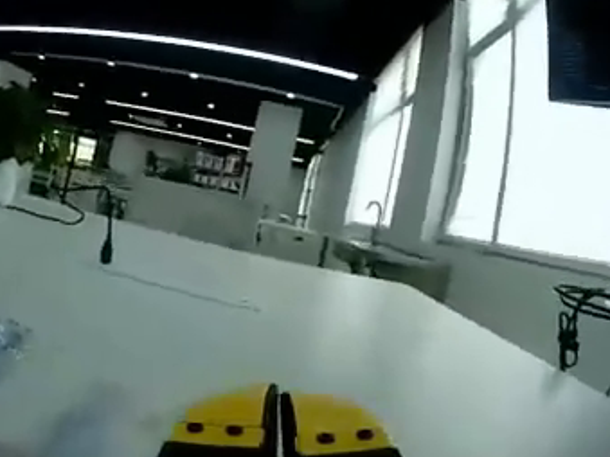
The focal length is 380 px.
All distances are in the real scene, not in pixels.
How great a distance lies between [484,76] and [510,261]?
1.13m

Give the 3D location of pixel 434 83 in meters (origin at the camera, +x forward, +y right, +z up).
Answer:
(2.380, 0.900, 0.985)

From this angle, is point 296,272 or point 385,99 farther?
point 385,99

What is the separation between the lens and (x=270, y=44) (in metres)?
3.91

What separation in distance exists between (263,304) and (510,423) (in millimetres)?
381

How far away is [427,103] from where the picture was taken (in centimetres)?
246.2

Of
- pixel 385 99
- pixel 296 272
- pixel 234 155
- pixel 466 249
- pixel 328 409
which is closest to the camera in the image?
pixel 328 409

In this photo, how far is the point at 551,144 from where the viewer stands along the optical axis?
1297 mm

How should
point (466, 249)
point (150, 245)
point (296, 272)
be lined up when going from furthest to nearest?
1. point (466, 249)
2. point (296, 272)
3. point (150, 245)

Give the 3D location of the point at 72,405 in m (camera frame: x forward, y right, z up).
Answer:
(0.183, -0.140, -0.111)

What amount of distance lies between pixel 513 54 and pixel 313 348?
1881mm

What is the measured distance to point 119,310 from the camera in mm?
376

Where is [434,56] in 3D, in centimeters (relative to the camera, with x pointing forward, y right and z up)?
(243.3, 94.5, 122.5)

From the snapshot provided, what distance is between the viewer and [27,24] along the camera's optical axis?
336.9 centimetres

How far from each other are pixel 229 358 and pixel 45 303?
19.8cm

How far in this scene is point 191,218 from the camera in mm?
1192

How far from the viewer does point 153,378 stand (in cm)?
25.8

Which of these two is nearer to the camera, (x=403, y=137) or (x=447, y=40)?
(x=447, y=40)

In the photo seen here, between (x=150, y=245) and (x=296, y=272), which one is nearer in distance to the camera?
(x=150, y=245)

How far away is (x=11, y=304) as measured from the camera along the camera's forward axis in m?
0.28

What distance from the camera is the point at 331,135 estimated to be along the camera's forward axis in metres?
4.90

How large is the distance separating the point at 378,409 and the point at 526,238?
1402mm

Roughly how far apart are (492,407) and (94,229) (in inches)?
32.34
